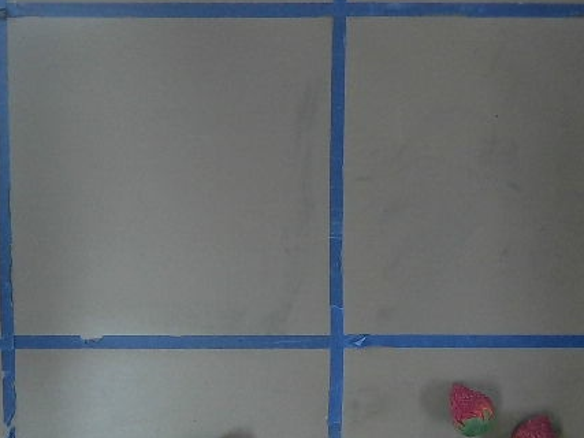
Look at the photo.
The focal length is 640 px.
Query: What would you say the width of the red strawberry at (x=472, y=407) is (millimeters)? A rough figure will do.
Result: Around 28 mm, I'd say.
